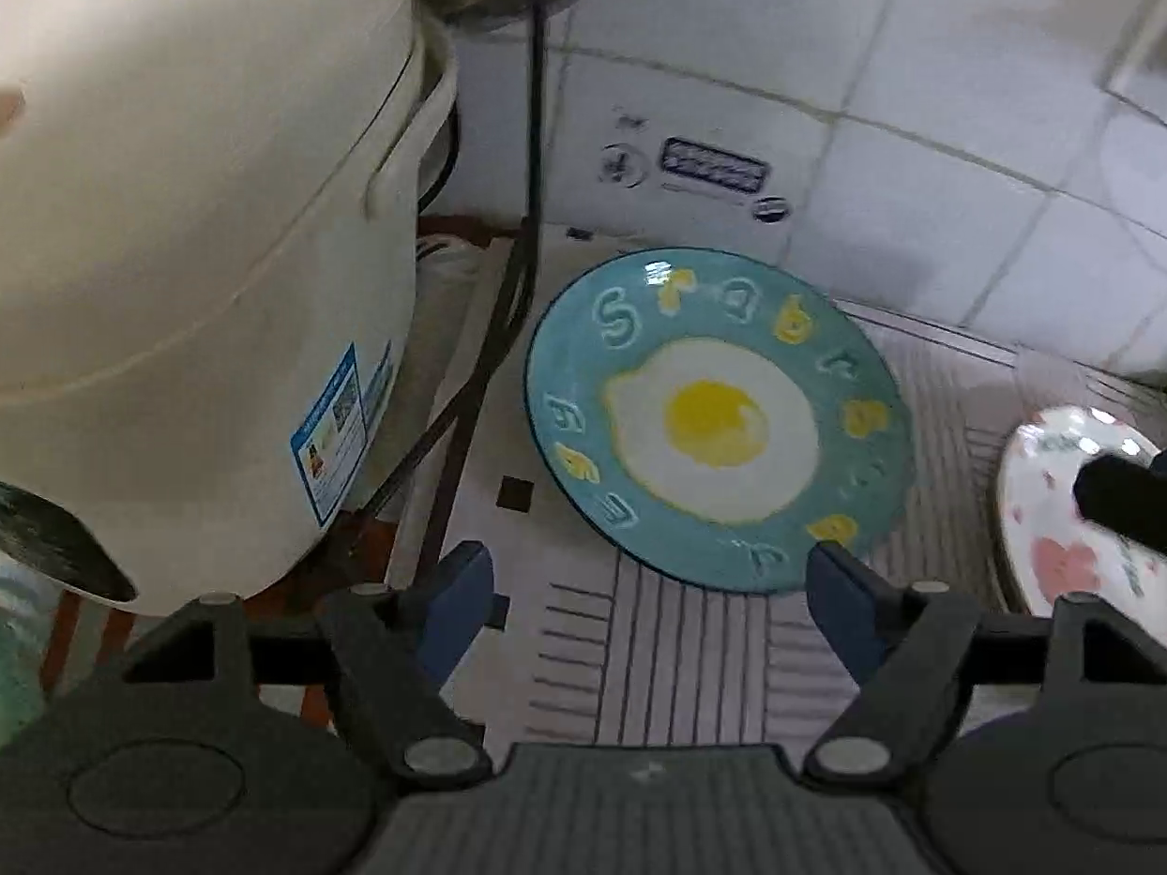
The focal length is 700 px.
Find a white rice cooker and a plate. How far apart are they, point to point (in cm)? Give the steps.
White rice cooker: at (152, 164), depth ≈ 12.7 cm
Plate: at (709, 410), depth ≈ 36.8 cm
Difference across the image ≈ 16.2 cm
Depth difference = 36.8 - 12.7 = 24.1 cm
Distance = √(difference across the image² + depth difference²) = √(16.2² + 24.1²) = 29.0 cm
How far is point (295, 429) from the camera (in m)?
0.207
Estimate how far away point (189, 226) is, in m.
0.136
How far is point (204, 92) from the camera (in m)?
0.138
